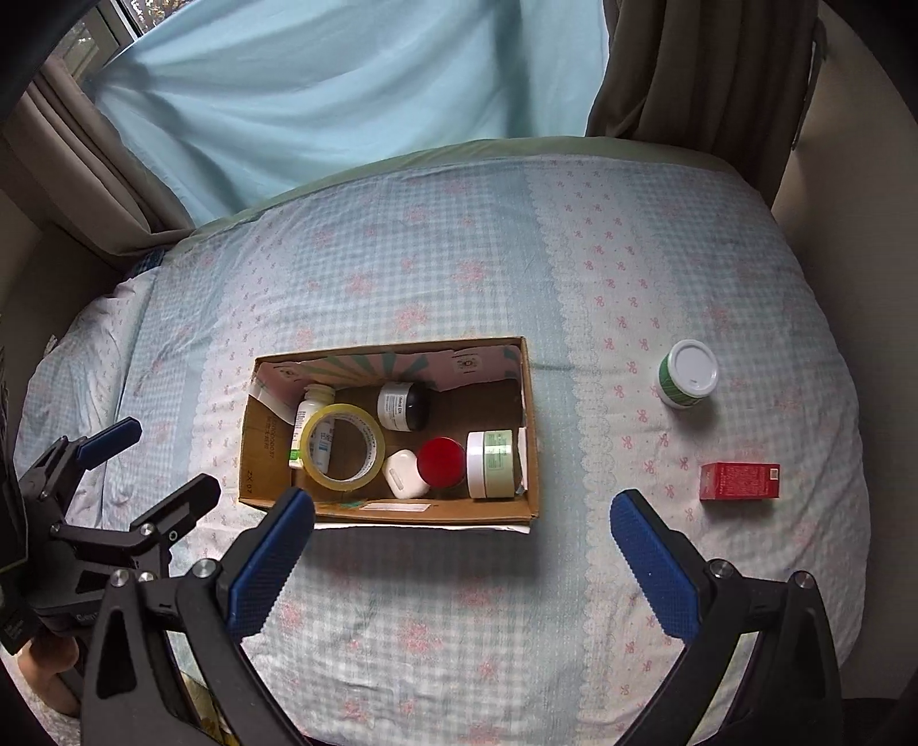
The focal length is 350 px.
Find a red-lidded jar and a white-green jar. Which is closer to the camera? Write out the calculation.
Red-lidded jar: pixel (440, 461), depth: about 35.4 cm
White-green jar: pixel (490, 463), depth: about 31.8 cm
Depths: 31.8 < 35.4
Closer: white-green jar
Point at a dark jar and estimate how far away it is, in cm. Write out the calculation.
Pixel: (403, 406)
Edge pixels: (377, 407), (428, 407)
Apparent size = 428 - 377 = 51 px
Physical size: about 5.6 cm
Depth = focal length * physical size / apparent size = 350 * 5.6 / 51 = 38.4 cm
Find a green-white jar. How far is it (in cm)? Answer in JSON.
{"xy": [687, 373], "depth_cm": 32.4}
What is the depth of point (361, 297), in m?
0.488
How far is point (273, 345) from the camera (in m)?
0.494
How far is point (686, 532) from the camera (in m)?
0.312
